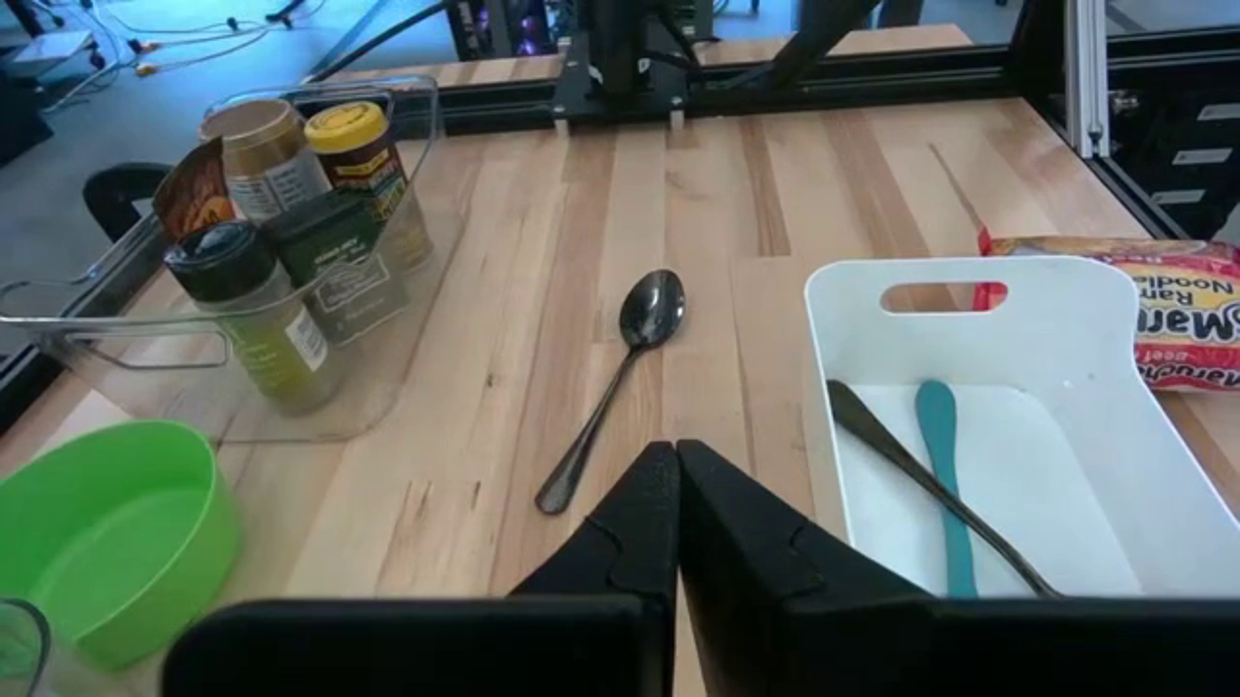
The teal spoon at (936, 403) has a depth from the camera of 325 mm.
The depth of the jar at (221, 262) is 301 mm.
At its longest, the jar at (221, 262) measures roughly 111 mm.
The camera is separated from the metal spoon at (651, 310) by 380 mm.
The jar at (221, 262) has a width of 38 mm.
